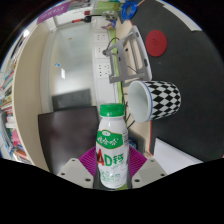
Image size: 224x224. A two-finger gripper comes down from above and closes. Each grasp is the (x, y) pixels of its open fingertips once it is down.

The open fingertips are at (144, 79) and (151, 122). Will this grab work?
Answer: Yes

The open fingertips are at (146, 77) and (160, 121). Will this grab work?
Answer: Yes

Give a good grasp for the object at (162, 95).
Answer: [[144, 79], [150, 122]]

